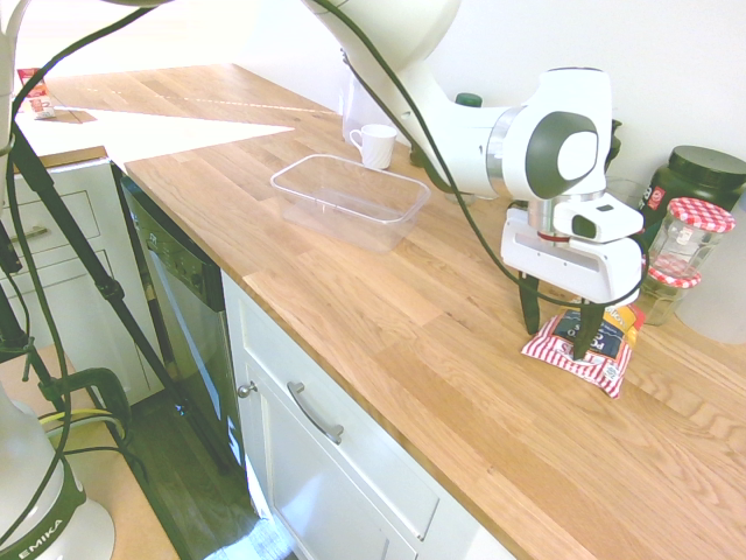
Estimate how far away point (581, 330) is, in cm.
56.7
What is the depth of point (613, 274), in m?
0.489
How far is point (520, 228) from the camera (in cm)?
61.4
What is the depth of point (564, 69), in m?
0.472
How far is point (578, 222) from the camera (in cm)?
50.1
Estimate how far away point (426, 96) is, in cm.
46.0
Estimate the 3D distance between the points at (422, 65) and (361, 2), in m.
0.169
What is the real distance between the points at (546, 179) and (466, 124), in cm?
10.9
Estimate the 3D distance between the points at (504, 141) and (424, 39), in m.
0.162
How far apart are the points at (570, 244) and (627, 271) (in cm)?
7.1
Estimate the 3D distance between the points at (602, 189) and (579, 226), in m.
0.057
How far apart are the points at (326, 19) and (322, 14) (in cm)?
0.4
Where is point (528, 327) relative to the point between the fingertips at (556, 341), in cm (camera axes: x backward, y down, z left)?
-3.1, -1.6, 2.8
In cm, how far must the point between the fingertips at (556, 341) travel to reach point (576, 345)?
4.8
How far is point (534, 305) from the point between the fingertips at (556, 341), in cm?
5.8
